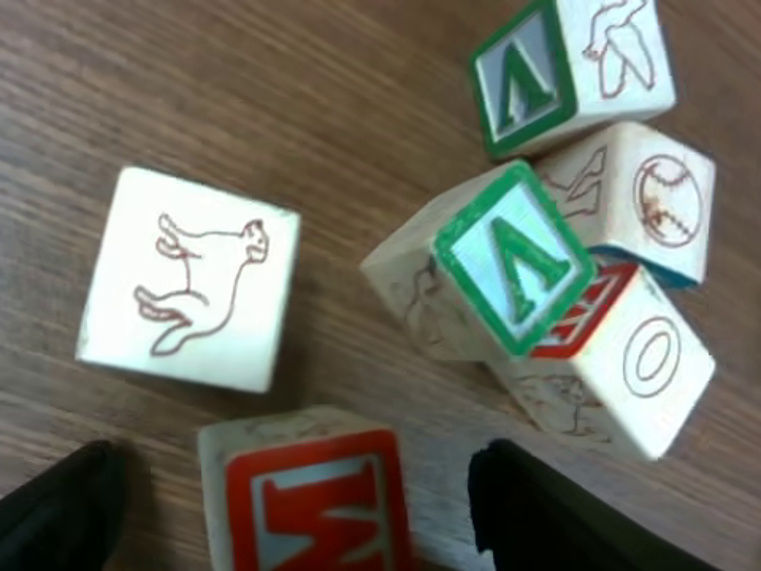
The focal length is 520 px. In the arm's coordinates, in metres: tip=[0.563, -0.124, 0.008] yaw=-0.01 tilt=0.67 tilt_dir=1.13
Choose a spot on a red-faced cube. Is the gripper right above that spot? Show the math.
Red-faced cube: at (300, 468)
Where the gripper would land: (299, 468)
Error right in the picture ≈ -0.004 m
Error up in the picture ≈ 0.002 m
Picture right, in the arm's axes = (cos(yaw), sin(yaw)) = (cos(-0.01), sin(-0.01)) = (1.000, -0.010)
Picture up, in the arm's axes = (-sin(yaw), cos(yaw)) = (0.010, 1.000)
Move = error right × picture right + error up × picture up = -0.004 × (1.000, -0.010) + 0.002 × (0.010, 1.000) = (-0.004, 0.002) m
Target = tip + move = (0.563, -0.124) + (-0.004, 0.002) = (0.559, -0.122) m
Distance to move = √((-0.004)² + 0.002²) = 0.004 m
Lined up (within 0.02 m)? 0.004 < 0.02, so yes
